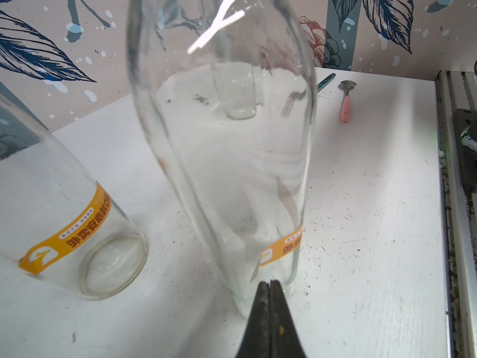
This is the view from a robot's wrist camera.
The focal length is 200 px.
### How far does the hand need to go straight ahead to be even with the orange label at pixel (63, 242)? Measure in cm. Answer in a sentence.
The gripper's remaining advance to be level with the orange label at pixel (63, 242) is 4.6 cm.

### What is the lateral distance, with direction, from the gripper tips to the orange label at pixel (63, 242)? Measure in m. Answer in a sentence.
The side-to-side move that centers the gripper on the orange label at pixel (63, 242) is 0.147 m left.

